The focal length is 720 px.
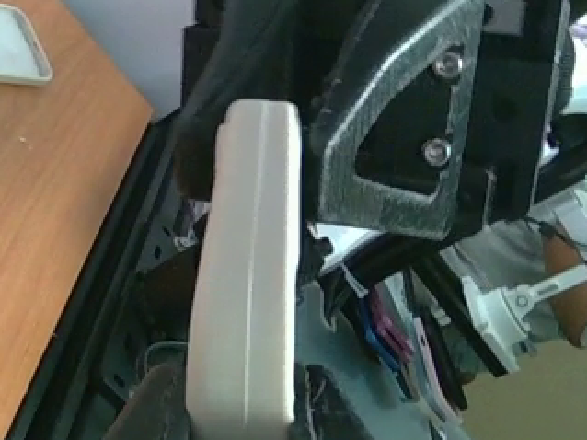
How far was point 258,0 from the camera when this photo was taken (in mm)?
162

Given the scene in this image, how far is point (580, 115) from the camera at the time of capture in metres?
0.50

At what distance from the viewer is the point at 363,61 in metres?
0.14

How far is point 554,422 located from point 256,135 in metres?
3.32

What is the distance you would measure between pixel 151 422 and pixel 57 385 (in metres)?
0.41

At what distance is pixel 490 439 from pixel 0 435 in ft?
10.02

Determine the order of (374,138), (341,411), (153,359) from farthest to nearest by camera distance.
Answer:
(153,359) → (374,138) → (341,411)

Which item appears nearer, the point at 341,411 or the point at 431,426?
the point at 341,411

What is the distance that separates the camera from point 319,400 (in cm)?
8.2

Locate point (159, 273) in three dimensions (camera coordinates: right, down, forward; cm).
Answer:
(-10.3, 4.1, 55.4)

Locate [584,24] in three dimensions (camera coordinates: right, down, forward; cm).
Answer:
(16.4, -11.0, 41.2)

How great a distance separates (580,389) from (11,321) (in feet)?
10.17

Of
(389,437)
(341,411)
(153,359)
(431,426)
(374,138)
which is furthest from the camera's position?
(431,426)

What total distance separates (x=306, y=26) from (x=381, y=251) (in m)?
0.71

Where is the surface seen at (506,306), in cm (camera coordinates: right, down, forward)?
(41.5, 16.6, 147.7)

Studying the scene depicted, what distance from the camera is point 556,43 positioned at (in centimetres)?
18.7

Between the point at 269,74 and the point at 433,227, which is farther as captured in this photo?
the point at 433,227

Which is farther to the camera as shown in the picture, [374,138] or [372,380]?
[372,380]

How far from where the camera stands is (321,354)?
2.647ft

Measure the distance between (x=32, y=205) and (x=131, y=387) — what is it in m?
0.15

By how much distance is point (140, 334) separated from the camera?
0.54 metres

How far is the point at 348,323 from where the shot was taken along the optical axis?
925 millimetres

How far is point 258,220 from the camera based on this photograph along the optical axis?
0.296 feet
